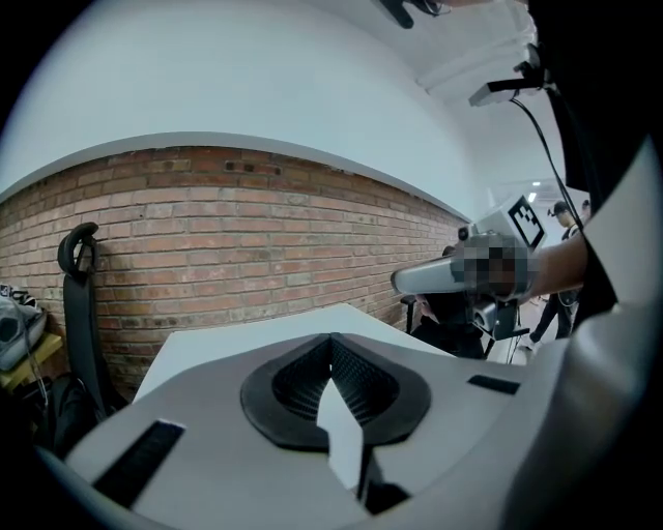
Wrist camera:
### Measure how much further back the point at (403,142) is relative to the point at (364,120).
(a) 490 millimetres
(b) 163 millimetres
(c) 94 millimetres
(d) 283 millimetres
b

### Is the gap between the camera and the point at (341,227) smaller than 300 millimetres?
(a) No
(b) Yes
a

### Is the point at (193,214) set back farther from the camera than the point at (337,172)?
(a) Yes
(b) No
b

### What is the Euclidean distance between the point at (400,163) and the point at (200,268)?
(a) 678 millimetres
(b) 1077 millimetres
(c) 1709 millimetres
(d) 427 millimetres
b

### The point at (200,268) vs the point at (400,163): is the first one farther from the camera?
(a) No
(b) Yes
a

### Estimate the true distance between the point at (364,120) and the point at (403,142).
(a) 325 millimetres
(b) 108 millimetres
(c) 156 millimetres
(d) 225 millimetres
a

